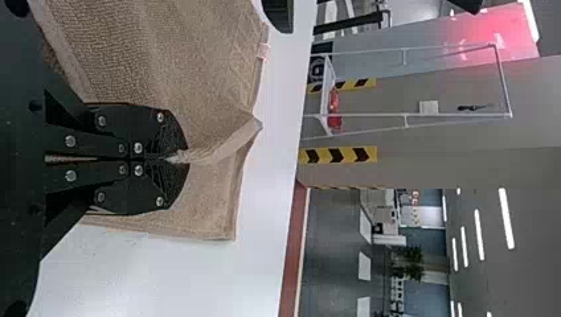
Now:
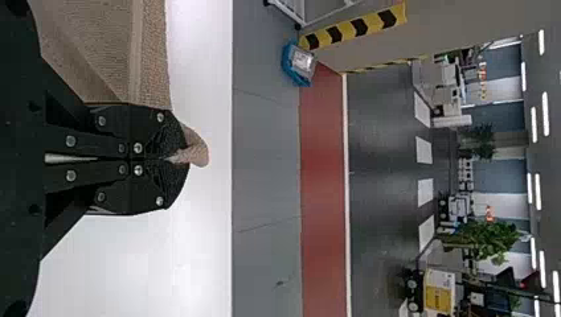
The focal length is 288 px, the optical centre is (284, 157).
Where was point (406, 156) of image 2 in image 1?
[350, 271]
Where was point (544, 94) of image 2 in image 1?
[462, 228]
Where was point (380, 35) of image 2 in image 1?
[352, 165]
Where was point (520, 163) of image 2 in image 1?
[444, 288]
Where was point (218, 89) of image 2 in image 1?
[279, 258]
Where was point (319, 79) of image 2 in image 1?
hidden
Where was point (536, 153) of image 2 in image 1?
[459, 284]
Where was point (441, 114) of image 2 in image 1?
[380, 231]
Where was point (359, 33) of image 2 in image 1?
[334, 160]
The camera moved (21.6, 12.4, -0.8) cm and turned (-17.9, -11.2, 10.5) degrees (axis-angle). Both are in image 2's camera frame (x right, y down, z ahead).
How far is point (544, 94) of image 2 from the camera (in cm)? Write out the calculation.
In image 1: (462, 228)
Lens distortion: small
Corrected for the turn = (462, 228) rotated by (17.9, 11.2, -10.5) degrees = (552, 97)
Parallax in x = 552 - 544 = 8 px, too small to triangulate
Depth by eye ≈ 816.5 cm
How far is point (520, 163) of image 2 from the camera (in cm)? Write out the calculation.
In image 1: (444, 288)
Lens distortion: small
Corrected for the turn = (444, 288) rotated by (17.9, 11.2, -10.5) degrees = (526, 164)
Parallax in x = 526 - 520 = 6 px, too small to triangulate
Depth by eye ≈ 1157.9 cm
